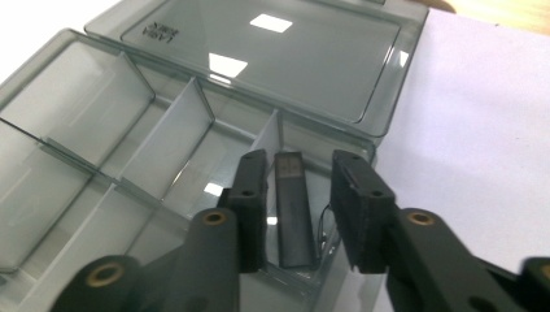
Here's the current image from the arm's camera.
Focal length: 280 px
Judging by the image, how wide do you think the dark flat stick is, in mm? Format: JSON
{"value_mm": 16}

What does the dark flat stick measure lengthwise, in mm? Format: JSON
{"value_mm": 60}

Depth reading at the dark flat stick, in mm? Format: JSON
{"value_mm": 143}

